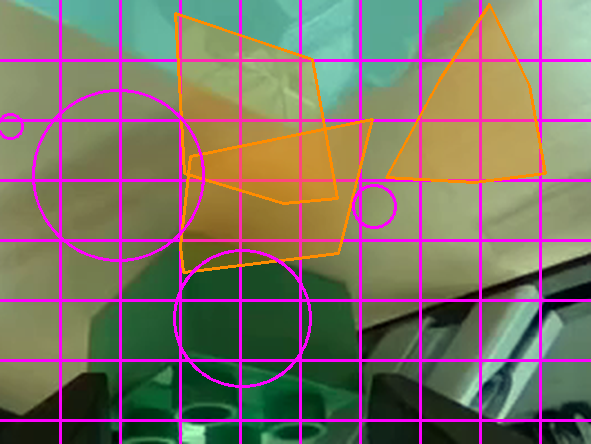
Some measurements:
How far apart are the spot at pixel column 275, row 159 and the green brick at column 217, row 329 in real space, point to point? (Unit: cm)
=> 2.4
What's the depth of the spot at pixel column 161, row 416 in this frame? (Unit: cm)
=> 10.5
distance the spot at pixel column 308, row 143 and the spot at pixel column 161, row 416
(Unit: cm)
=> 4.6
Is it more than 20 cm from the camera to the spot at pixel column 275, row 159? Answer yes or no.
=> No
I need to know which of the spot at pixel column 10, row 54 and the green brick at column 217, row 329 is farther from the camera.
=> green brick at column 217, row 329
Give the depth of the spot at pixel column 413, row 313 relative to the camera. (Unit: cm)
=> 13.5
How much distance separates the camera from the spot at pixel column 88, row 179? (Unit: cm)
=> 9.3
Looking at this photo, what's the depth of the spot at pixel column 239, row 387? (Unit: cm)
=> 10.3
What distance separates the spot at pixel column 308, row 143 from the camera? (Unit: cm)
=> 9.3
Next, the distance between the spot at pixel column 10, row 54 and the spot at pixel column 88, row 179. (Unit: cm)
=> 2.3
